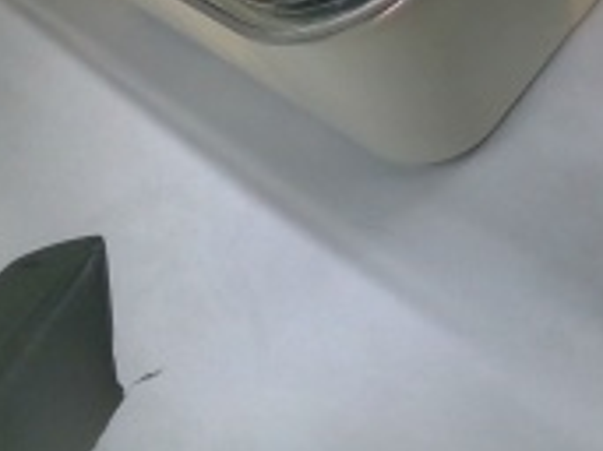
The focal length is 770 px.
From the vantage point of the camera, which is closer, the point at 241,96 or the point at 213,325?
the point at 213,325

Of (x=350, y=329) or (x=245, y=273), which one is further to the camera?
(x=245, y=273)

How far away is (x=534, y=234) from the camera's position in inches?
7.97

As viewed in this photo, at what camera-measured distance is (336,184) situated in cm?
23.5

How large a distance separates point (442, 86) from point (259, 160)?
8.1cm

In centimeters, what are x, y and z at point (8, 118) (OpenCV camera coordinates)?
(-12.0, -4.4, 31.8)

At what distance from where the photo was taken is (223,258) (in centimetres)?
24.1

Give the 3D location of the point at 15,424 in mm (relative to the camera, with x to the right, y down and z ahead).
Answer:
(-26, 18, 71)

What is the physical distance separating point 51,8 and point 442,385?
9.60 inches

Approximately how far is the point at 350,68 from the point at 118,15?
0.171 meters

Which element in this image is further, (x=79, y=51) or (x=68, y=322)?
(x=79, y=51)

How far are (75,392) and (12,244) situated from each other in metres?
0.215

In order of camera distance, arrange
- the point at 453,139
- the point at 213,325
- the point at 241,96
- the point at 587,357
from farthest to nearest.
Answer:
the point at 241,96
the point at 213,325
the point at 453,139
the point at 587,357

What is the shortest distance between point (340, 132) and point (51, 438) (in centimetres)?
17.6

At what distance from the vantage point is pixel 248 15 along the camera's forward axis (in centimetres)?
16.7

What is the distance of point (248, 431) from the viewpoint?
0.213 m

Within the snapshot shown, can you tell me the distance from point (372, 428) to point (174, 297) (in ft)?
0.260

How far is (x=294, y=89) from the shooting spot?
228mm

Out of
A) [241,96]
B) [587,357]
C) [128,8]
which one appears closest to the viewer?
[587,357]

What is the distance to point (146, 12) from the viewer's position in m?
0.307

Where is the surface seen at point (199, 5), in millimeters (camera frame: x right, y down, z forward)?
(-24, -52, 181)

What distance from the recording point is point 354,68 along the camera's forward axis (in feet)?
0.577

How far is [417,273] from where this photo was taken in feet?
0.694
